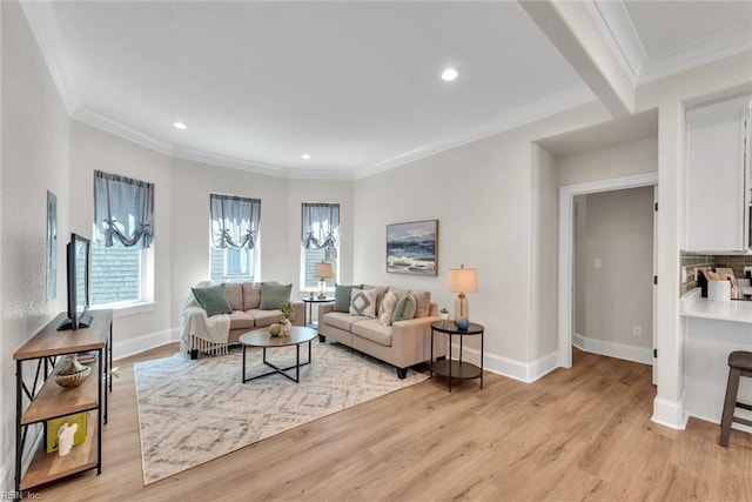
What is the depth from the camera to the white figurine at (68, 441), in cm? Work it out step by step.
Edge pixels: (67, 424), (60, 456)
Physical size across the line of sight ≈ 20.4 cm
Size in pixels = √((67 - 60)² + (456 - 424)²) = 33 px
Focal length ≈ 330 px
Distance from the camera = focal length × physical size / size in pixels = 330 × 20.4 / 33 = 204.0 cm
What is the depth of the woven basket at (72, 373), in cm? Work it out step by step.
Edge pixels: (80, 359), (58, 385)
Physical size across the line of sight ≈ 21.3 cm
Size in pixels = √((80 - 58)² + (385 - 359)²) = 34 px
Distance from the camera = focal length × physical size / size in pixels = 330 × 21.3 / 34 = 206.7 cm
